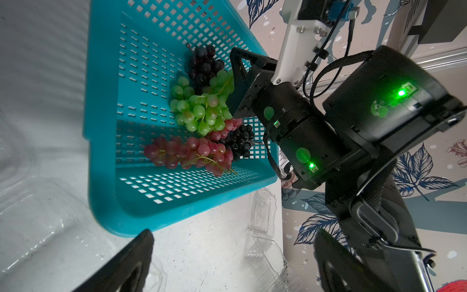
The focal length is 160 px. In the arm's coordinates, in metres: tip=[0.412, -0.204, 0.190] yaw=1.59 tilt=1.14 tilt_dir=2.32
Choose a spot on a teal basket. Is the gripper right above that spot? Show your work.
Teal basket: at (141, 196)
Spot straight below the gripper: (161, 219)
Error right in the image ≈ 0.000 m
Error up in the image ≈ 0.015 m
Image right, in the arm's axes = (cos(yaw), sin(yaw)) = (cos(1.59), sin(1.59)) = (-0.019, 1.000)
Image up, in the arm's axes = (-sin(yaw), cos(yaw)) = (-1.000, -0.019)
Move = error right × image right + error up × image up = 0.000 × (-0.019, 1.000) + 0.015 × (-1.000, -0.019) = (-0.015, 0.000) m
Target = tip + move = (0.412, -0.204) + (-0.015, 0.000) = (0.397, -0.204) m
Length of the move = √((-0.015)² + 0.000²) = 0.015 m
Lined up (within 0.02 m)? 0.015 < 0.02, so yes
